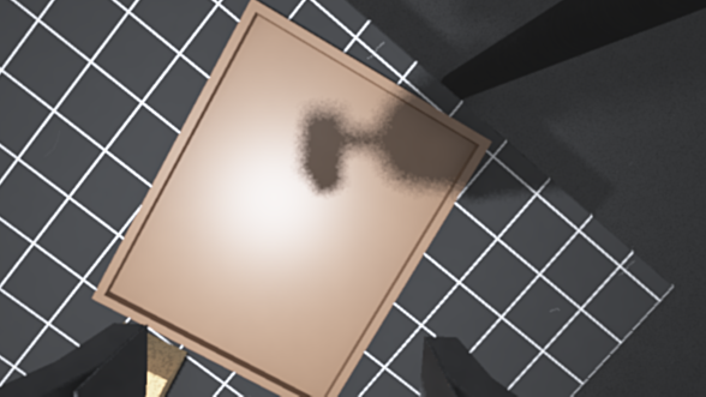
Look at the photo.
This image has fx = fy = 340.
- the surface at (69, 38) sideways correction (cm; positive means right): -21.2
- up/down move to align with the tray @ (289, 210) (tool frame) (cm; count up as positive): 1.0
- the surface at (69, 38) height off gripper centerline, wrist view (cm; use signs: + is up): 16.0
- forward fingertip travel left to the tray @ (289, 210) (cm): 21.2
